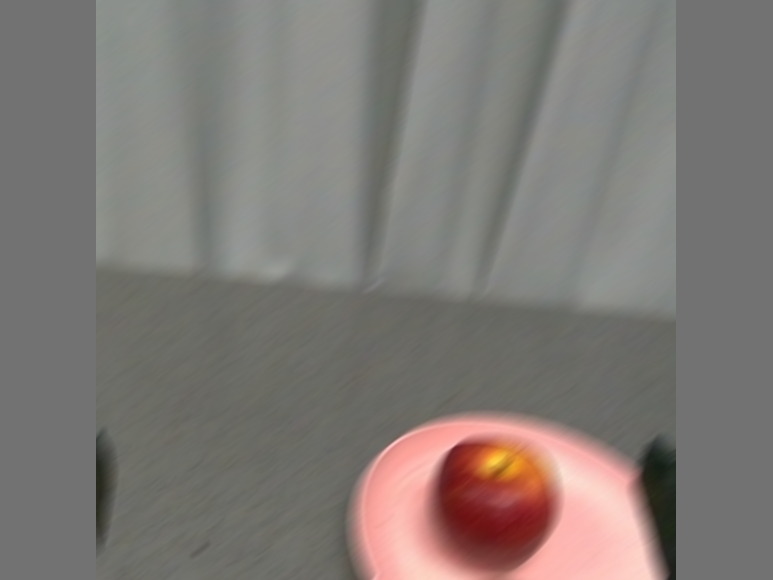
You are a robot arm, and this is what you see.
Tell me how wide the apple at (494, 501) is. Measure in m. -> 0.074 metres
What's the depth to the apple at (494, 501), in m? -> 0.379 metres
